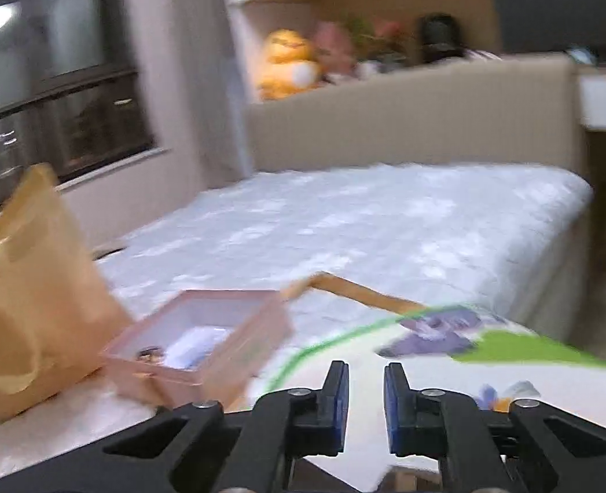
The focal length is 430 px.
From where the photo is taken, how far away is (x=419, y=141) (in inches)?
55.24

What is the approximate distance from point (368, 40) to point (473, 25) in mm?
471

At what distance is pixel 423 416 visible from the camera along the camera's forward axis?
9.2 centimetres

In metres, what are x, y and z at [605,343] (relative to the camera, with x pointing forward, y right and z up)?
(1.078, 0.925, -0.294)

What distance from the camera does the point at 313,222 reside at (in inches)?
41.18

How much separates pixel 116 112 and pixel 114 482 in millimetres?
2885

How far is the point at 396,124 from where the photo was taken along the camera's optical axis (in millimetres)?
1451

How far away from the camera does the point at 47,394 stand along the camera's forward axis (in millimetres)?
519

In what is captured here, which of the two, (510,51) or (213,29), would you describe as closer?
(510,51)

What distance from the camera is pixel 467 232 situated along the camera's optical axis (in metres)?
0.809

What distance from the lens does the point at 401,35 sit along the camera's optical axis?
5.907 ft

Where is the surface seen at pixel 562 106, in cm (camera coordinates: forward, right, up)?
(104.4, 73.2, 42.2)

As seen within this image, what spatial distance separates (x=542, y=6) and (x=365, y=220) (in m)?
1.164

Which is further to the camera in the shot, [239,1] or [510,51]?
[239,1]

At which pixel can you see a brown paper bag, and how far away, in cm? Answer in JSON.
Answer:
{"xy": [23, 284], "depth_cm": 48.3}

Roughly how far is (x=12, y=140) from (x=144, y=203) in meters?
1.018

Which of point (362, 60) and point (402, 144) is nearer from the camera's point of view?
point (402, 144)

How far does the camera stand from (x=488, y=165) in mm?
1262
